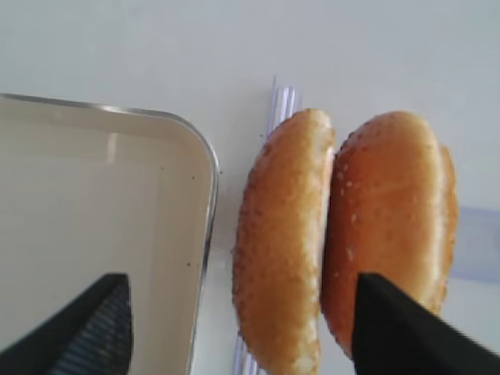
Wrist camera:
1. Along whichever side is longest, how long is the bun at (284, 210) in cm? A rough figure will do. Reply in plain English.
I'd guess 8 cm.
